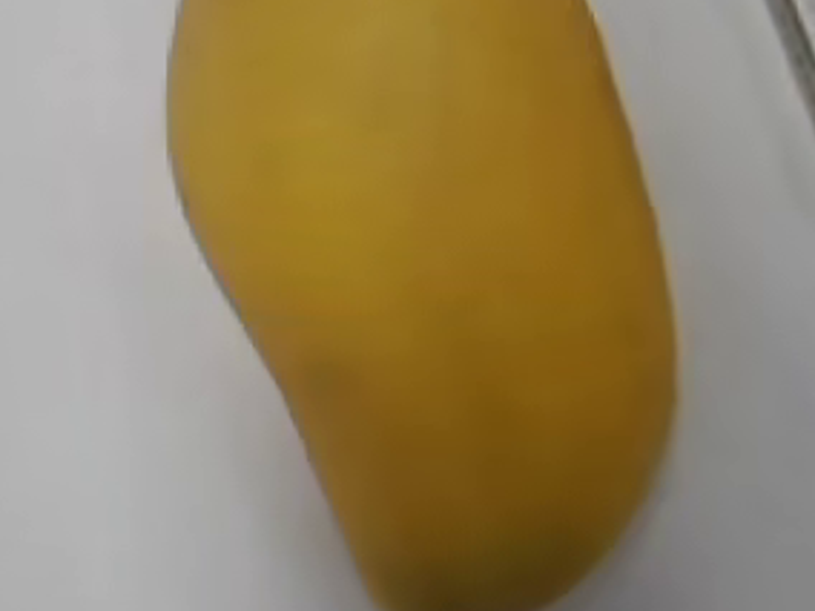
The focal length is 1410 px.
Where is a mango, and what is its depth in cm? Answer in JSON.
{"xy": [403, 147], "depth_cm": 18.2}
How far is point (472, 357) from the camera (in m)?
0.189
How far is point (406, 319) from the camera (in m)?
0.187
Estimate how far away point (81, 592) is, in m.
0.235
